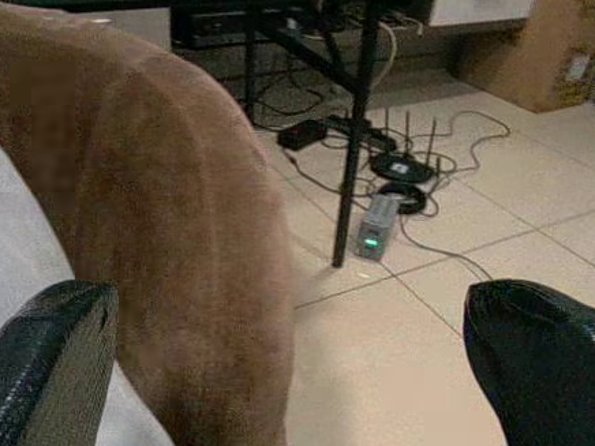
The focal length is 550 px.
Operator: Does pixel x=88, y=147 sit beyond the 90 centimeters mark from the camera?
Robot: no
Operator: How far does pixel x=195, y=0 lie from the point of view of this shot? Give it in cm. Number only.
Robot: 89.7
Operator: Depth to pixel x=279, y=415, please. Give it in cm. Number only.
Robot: 50.8
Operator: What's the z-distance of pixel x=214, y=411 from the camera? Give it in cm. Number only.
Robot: 49.2
